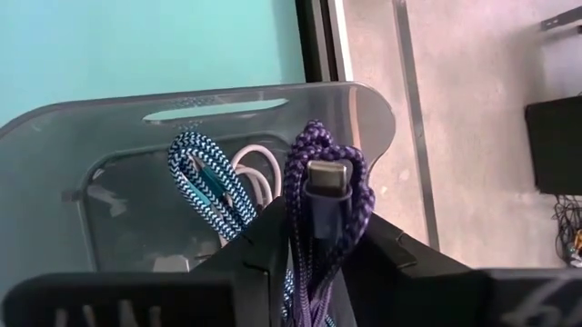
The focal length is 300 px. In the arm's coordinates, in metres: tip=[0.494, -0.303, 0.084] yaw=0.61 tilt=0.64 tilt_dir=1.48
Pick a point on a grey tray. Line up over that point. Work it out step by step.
Grey tray: pixel (55, 136)
Spot straight below the gripper: (250, 206)
Error right in the picture ≈ -0.081 m
Error up in the picture ≈ 0.021 m
Picture right, in the arm's axes = (cos(yaw), sin(yaw)) = (cos(0.61), sin(0.61)) = (0.820, 0.573)
Picture up, in the arm's axes = (-sin(yaw), cos(yaw)) = (-0.573, 0.820)
Move = error right × picture right + error up × picture up = -0.081 × (0.820, 0.573) + 0.021 × (-0.573, 0.820) = (-0.078, -0.029) m
Goal = tip + move = (0.494, -0.303) + (-0.078, -0.029) = (0.416, -0.332) m
Length of the move = √((-0.078)² + (-0.029)²) = 0.083 m
Lined up before moving (within 0.02 m)? 0.083 ≥ 0.02, so no
